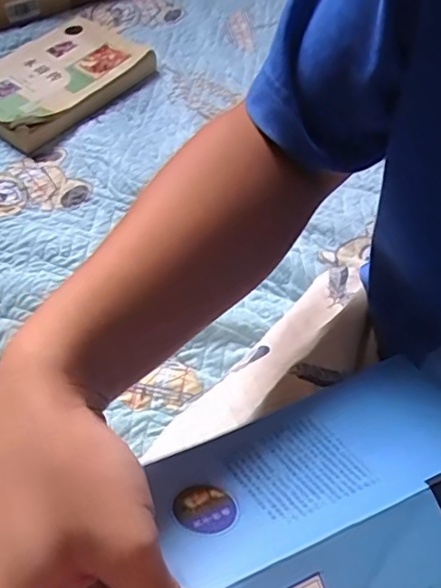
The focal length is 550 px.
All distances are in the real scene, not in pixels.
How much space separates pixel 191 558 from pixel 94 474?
0.076 meters

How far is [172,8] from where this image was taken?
0.876 meters

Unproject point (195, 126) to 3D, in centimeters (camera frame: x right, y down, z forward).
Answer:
(-3.5, -21.1, 71.4)

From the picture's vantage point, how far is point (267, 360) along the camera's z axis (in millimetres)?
408

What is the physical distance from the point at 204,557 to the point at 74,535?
0.079 metres

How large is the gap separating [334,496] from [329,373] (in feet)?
0.328

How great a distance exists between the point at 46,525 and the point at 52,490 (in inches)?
0.44

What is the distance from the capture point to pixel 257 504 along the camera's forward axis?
26.6 cm

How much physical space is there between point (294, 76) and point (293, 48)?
1.6 cm

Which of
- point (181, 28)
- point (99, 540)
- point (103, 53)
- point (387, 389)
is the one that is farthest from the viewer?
point (181, 28)

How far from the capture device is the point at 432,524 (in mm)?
276

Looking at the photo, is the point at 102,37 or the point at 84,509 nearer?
the point at 84,509

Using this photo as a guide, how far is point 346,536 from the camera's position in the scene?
0.255 meters

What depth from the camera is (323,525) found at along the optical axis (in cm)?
25.5

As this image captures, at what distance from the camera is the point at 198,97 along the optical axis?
0.746 metres

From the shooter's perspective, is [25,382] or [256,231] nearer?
[25,382]

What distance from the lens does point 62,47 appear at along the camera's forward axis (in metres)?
0.774

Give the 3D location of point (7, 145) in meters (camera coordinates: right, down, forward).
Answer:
(-0.271, -0.188, 0.682)

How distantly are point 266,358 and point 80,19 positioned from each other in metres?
0.658

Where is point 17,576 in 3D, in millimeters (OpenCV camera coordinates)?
(-66, 92, 170)

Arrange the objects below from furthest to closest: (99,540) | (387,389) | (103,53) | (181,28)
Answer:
(181,28)
(103,53)
(387,389)
(99,540)

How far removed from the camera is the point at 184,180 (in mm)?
294

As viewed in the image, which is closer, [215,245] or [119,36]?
[215,245]
